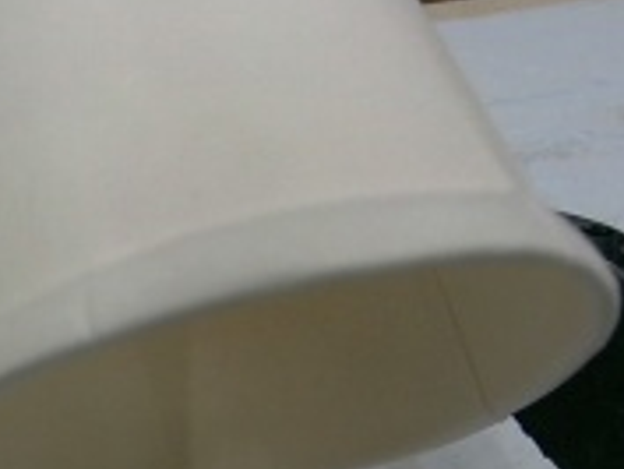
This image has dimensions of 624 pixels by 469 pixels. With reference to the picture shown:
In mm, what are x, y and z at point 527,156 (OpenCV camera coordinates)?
(99, -36, 401)

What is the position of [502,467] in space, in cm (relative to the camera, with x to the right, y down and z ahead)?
(5.5, 6.9, 23.8)

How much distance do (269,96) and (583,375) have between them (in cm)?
5.3

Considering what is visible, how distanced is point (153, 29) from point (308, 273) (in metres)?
0.028

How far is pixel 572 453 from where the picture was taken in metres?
0.098

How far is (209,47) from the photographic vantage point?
7.0 cm

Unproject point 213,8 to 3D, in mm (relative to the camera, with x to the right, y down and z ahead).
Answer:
(-9, -21, 72)

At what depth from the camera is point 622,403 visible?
9.1 centimetres

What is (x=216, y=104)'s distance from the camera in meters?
0.066

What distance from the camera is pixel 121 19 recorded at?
0.230ft

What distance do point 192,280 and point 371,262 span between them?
0.045ft

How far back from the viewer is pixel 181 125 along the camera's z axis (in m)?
0.065

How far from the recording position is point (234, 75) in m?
0.068

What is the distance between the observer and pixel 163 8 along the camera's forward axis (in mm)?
71

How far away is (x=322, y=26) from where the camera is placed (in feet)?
0.246
